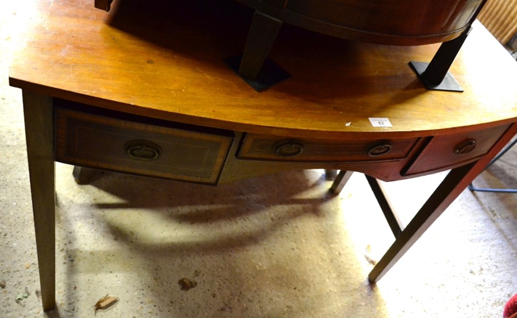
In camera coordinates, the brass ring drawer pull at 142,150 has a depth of 1.385 m.
